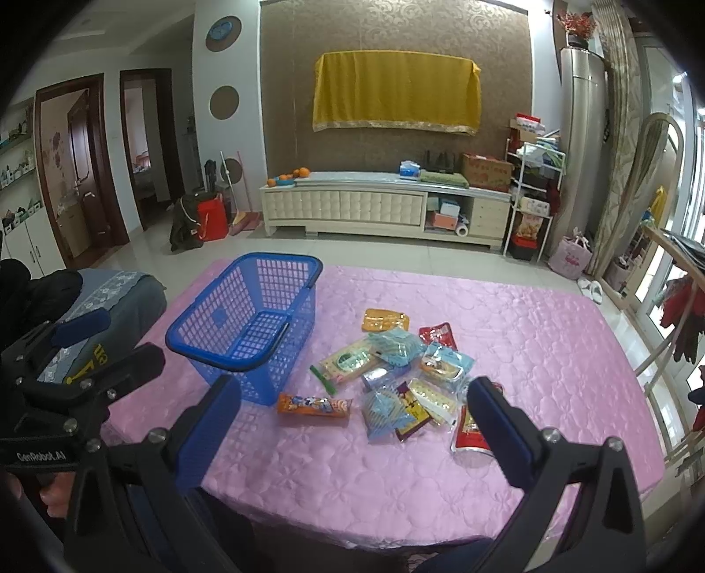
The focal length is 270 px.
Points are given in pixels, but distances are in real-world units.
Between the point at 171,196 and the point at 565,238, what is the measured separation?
171.22 inches

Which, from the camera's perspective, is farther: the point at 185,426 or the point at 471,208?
the point at 471,208

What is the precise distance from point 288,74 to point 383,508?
89.69 inches

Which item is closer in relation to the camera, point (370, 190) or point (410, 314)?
point (410, 314)

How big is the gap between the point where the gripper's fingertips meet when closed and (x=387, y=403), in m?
0.228

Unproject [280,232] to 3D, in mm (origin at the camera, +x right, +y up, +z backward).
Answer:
(-556, 505, -1923)

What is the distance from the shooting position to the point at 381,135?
64.86 inches

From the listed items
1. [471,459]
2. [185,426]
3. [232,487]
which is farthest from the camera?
[471,459]

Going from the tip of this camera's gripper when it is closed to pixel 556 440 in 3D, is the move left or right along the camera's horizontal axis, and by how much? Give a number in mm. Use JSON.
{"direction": "right", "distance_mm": 61}

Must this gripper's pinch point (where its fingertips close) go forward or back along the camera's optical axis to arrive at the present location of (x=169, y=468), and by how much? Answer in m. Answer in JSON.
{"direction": "back", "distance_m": 0.076}

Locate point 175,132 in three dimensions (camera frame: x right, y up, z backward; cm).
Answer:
(-225.6, 209.8, -234.6)

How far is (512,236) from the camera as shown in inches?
61.55

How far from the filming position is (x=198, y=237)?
1.801m

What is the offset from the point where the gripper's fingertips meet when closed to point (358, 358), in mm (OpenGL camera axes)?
(6, -55, -287)

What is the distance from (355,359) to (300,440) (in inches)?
6.01

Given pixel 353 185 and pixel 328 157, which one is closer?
pixel 353 185

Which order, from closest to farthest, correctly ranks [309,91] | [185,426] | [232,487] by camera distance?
[185,426]
[232,487]
[309,91]

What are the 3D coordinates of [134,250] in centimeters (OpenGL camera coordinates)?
(-211.2, 47.1, -191.9)

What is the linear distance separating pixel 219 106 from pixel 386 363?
2.323m

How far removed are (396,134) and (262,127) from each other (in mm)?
1024

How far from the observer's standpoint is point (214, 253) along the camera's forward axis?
172.9cm

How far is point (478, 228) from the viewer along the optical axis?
1.614 m

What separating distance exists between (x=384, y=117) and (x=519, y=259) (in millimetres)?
1325

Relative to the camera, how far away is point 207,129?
168.2cm

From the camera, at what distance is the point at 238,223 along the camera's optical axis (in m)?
1.984

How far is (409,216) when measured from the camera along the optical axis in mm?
1654

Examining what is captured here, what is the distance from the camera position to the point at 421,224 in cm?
167.2
